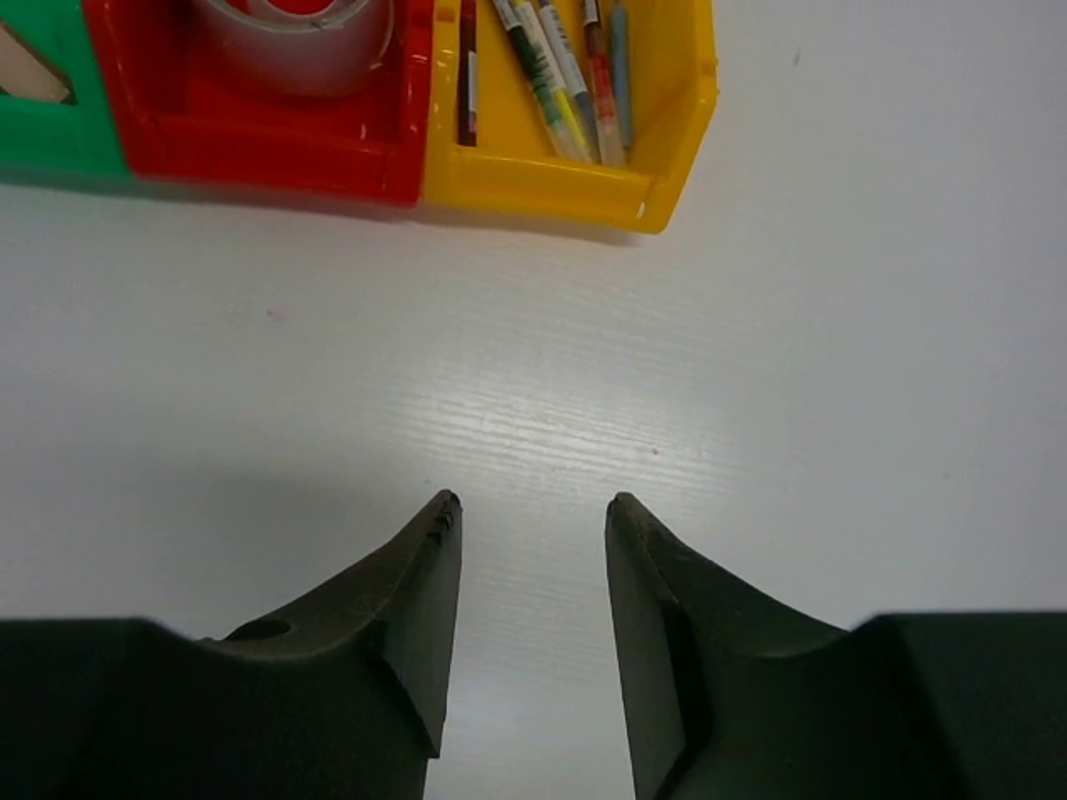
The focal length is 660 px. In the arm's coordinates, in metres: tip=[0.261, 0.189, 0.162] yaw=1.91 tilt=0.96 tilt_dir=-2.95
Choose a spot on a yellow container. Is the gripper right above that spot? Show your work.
Yellow container: at (512, 174)
Where the gripper would land: (468, 489)
Gap right in the image ≈ 0.016 m
Gap up in the image ≈ 0.138 m
Image right, in the arm's axes = (cos(yaw), sin(yaw)) = (cos(1.91), sin(1.91)) = (-0.333, 0.943)
Image up, in the arm's axes = (-sin(yaw), cos(yaw)) = (-0.943, -0.333)
Move = gap right × image right + gap up × image up = 0.016 × (-0.333, 0.943) + 0.138 × (-0.943, -0.333) = (-0.135, -0.031) m
New position = tip + move = (0.261, 0.189) + (-0.135, -0.031) = (0.126, 0.158) m
Distance to move = √((-0.135)² + (-0.031)²) = 0.139 m
Lined up (within 0.02 m)? 0.139 ≥ 0.02, so no
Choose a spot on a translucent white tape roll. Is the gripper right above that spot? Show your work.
Translucent white tape roll: at (320, 54)
Where the gripper would land: (468, 489)
Gap right in the image ≈ -0.065 m
Gap up in the image ≈ 0.180 m
Image right, in the arm's axes = (cos(yaw), sin(yaw)) = (cos(1.91), sin(1.91)) = (-0.333, 0.943)
Image up, in the arm's axes = (-sin(yaw), cos(yaw)) = (-0.943, -0.333)
Move = gap right × image right + gap up × image up = -0.065 × (-0.333, 0.943) + 0.180 × (-0.943, -0.333) = (-0.148, -0.121) m
New position = tip + move = (0.261, 0.189) + (-0.148, -0.121) = (0.113, 0.068) m
Distance to move = √((-0.148)² + (-0.121)²) = 0.191 m
Lined up (within 0.02 m)? 0.191 ≥ 0.02, so no
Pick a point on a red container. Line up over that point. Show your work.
Red container: at (190, 125)
Where the gripper would land: (468, 489)
Gap right in the image ≈ -0.114 m
Gap up in the image ≈ 0.145 m
Image right, in the arm's axes = (cos(yaw), sin(yaw)) = (cos(1.91), sin(1.91)) = (-0.333, 0.943)
Image up, in the arm's axes = (-sin(yaw), cos(yaw)) = (-0.943, -0.333)
Move = gap right × image right + gap up × image up = -0.114 × (-0.333, 0.943) + 0.145 × (-0.943, -0.333) = (-0.099, -0.156) m
New position = tip + move = (0.261, 0.189) + (-0.099, -0.156) = (0.162, 0.033) m
Distance to move = √((-0.099)² + (-0.156)²) = 0.185 m
Lined up before moving (within 0.02 m)? 0.185 ≥ 0.02, so no
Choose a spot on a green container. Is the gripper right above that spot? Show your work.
Green container: at (42, 134)
Where the gripper would land: (468, 489)
Gap right in the image ≈ -0.170 m
Gap up in the image ≈ 0.141 m
Image right, in the arm's axes = (cos(yaw), sin(yaw)) = (cos(1.91), sin(1.91)) = (-0.333, 0.943)
Image up, in the arm's axes = (-sin(yaw), cos(yaw)) = (-0.943, -0.333)
Move = gap right × image right + gap up × image up = -0.170 × (-0.333, 0.943) + 0.141 × (-0.943, -0.333) = (-0.076, -0.207) m
New position = tip + move = (0.261, 0.189) + (-0.076, -0.207) = (0.185, -0.018) m
Distance to move = √((-0.076)² + (-0.207)²) = 0.221 m
Lined up (within 0.02 m)? 0.221 ≥ 0.02, so no
